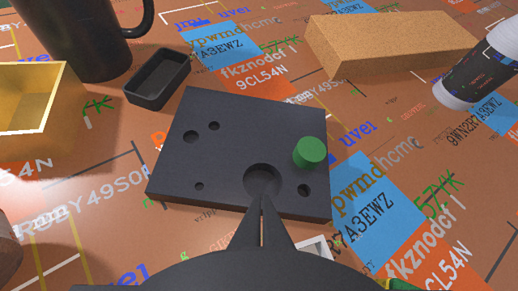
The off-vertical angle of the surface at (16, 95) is 1 degree.
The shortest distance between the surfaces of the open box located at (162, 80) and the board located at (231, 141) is 0.6 inches.
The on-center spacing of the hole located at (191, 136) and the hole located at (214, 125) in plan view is 0.9 inches.
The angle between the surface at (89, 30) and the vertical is 0 degrees.
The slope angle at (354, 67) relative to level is 90 degrees.
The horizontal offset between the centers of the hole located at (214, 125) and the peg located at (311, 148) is 3.3 inches.
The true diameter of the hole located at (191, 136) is 0.5 inches.
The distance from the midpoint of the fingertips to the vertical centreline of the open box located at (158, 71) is 6.8 inches.
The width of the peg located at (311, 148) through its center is 1.0 inches.
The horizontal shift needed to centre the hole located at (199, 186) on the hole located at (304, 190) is 3.2 inches.
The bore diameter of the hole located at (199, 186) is 0.3 inches.
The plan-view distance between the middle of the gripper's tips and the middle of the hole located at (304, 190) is 1.9 inches.
